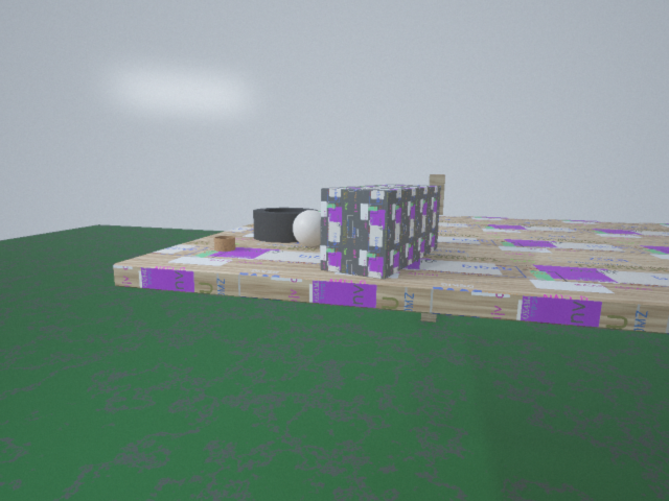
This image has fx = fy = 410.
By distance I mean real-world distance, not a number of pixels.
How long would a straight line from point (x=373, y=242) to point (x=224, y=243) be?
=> About 24.4 cm.
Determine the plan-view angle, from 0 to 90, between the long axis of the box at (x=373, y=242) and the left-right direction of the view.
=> About 61°.
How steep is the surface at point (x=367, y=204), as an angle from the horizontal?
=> About 90°.
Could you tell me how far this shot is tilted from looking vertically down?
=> About 79°.
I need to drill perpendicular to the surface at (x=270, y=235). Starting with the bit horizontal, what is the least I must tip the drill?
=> About 0°.
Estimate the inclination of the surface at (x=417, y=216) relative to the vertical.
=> About 0°.
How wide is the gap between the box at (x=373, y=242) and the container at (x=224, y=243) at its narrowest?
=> About 16.8 cm.
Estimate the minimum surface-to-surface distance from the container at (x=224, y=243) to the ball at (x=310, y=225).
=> About 8.8 cm.
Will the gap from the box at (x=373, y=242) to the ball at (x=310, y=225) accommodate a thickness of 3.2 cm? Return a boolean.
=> True
